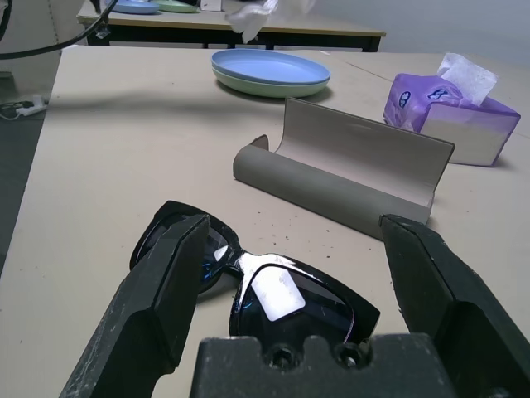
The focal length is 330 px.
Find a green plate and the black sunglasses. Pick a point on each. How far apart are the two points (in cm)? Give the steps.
Green plate: at (267, 87), depth ≈ 45.1 cm
Black sunglasses: at (273, 287), depth ≈ 15.9 cm
Offset in the image plane ≈ 19.6 cm
Depth offset = 45.1 - 15.9 = 29.2 cm
Distance = sqrt(offset in the image plane^2 + depth offset^2) = sqrt(19.6^2 + 29.2^2) = 35.2 cm
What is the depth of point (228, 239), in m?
0.184
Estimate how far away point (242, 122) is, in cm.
38.4
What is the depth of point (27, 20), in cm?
198.5
